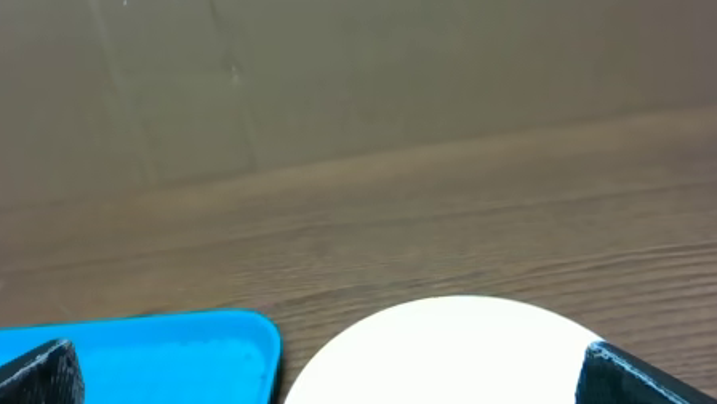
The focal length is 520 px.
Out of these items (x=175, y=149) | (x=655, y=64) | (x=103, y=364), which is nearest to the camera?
(x=103, y=364)

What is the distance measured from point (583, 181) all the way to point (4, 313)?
0.546m

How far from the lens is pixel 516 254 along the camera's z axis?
41.2 centimetres

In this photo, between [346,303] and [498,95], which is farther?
[498,95]

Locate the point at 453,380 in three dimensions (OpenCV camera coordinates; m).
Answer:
(0.055, 0.104, 0.312)

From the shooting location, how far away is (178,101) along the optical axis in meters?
0.605

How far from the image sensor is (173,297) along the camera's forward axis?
1.439 ft

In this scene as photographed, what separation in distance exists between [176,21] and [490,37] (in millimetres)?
346

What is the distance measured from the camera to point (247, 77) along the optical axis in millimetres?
588

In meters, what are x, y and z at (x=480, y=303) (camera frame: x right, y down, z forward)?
(0.076, 0.063, 0.334)

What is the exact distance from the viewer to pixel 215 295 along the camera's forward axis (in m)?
0.431

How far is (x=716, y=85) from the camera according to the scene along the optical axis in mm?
572

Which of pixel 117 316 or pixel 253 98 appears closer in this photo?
pixel 117 316

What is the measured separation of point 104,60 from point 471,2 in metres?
0.421

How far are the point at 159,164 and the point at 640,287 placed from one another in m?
0.535

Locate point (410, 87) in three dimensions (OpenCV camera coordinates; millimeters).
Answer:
(58, -129, 584)

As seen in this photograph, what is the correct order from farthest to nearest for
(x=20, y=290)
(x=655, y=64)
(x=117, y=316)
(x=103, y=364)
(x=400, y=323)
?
1. (x=655, y=64)
2. (x=20, y=290)
3. (x=117, y=316)
4. (x=103, y=364)
5. (x=400, y=323)

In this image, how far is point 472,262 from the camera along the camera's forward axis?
41.3cm

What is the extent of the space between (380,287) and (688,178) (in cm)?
28.8

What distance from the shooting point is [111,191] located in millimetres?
664

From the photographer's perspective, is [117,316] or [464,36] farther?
[464,36]

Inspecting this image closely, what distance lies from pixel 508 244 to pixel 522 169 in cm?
13.1

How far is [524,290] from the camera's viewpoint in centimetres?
37.4
